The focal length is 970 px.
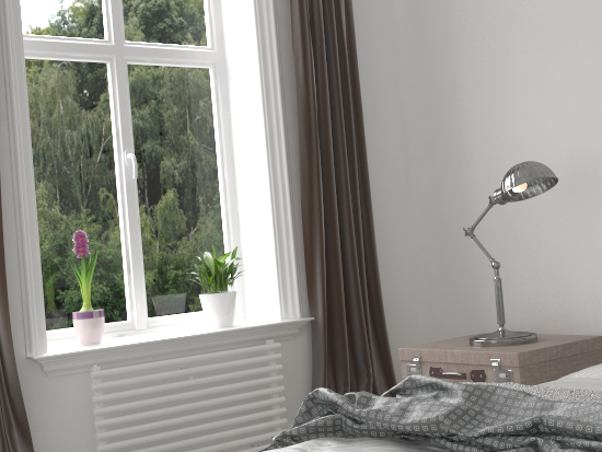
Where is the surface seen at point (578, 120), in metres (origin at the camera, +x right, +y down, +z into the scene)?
(1.18, -0.45, 4.08)

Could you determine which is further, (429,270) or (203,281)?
(429,270)

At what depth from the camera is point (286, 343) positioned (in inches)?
175

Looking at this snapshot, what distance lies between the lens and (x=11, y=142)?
3741 millimetres

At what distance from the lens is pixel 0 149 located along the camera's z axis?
12.2 ft

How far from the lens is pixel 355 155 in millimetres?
4602

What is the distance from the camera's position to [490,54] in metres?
4.45

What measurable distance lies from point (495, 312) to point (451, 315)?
291 millimetres

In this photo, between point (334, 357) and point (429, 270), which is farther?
point (429, 270)

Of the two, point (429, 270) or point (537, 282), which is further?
point (429, 270)

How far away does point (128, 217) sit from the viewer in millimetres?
4370

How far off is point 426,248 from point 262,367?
1135mm

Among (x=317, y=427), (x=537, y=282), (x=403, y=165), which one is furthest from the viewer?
(x=403, y=165)

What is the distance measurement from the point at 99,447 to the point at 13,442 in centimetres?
34

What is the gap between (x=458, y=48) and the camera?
15.1ft

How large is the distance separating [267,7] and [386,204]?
3.72 ft

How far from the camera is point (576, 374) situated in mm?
3047

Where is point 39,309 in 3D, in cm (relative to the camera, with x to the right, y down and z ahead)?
(-101, 32, 379)

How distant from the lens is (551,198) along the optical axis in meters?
4.21

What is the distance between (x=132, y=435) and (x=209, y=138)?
1484 mm

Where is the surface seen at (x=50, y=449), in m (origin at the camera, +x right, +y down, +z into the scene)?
(-0.96, 0.86, 3.76)

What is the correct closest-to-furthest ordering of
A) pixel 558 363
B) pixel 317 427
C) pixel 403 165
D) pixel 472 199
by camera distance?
1. pixel 317 427
2. pixel 558 363
3. pixel 472 199
4. pixel 403 165

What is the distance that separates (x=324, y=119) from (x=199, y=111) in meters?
0.62
